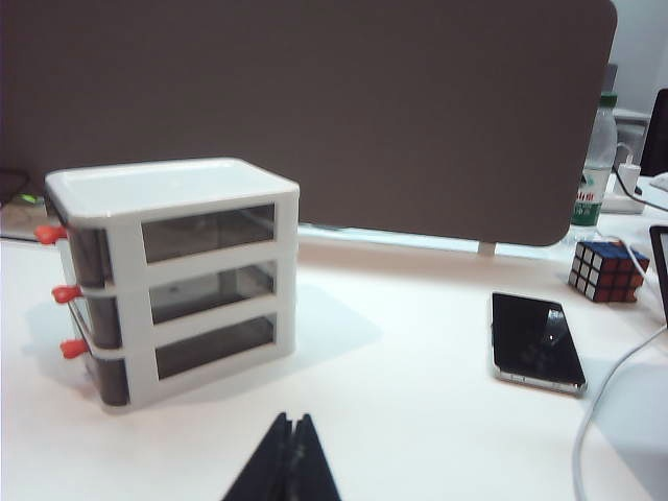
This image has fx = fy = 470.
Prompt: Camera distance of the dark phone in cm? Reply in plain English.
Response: Relative to the camera, the dark phone sits at a depth of 45.4 cm.

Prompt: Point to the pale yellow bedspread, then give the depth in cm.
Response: There isn't a pale yellow bedspread in this view.

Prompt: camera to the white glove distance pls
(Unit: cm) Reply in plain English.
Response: I don't see a white glove.

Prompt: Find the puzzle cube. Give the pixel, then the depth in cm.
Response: column 607, row 268, 54.0 cm

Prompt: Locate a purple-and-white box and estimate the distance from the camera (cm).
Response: This image doesn't seem to have a purple-and-white box in it.

